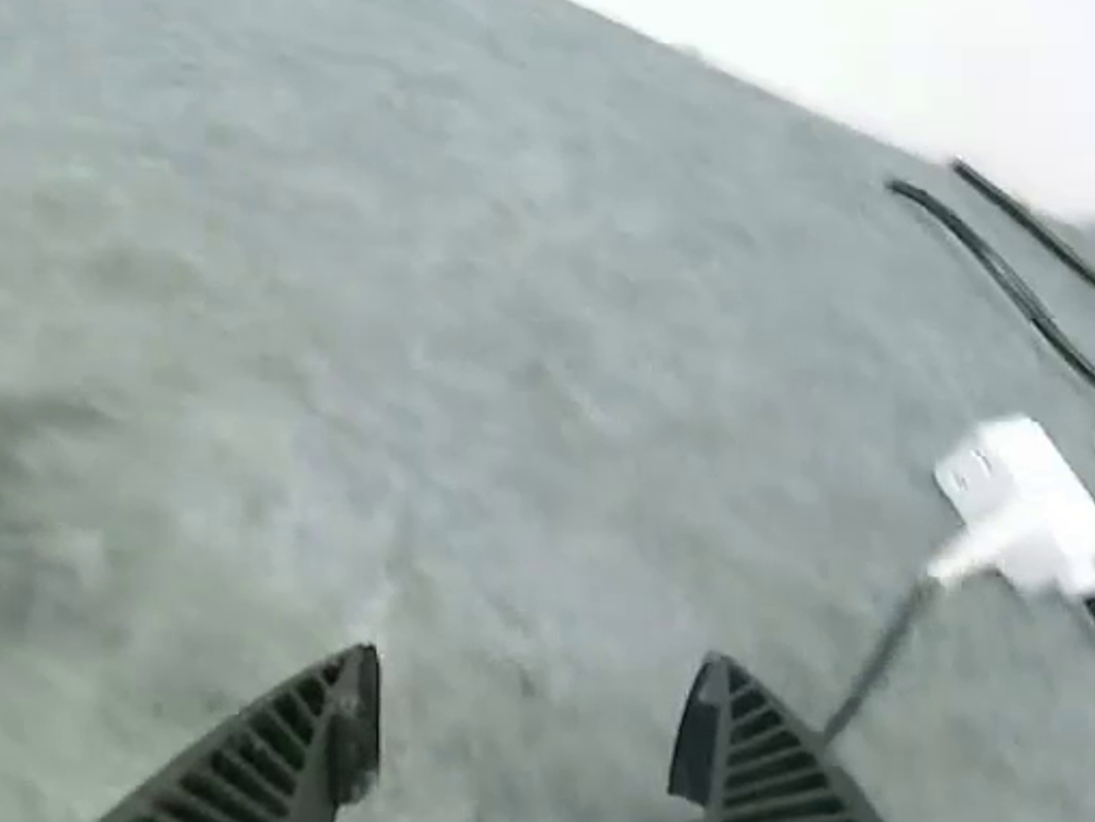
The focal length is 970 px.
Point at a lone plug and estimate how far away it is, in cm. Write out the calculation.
Pixel: (1020, 500)
Opposite edges: (1017, 591), (1033, 419)
Apparent size = √((1033 - 1017)² + (591 - 419)²) = 173 px
Physical size ≈ 5.3 cm
Depth = focal length × physical size / apparent size = 970 × 5.3 / 173 = 29.7 cm
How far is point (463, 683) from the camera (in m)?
0.245
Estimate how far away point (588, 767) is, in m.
0.243
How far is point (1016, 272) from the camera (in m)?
0.365
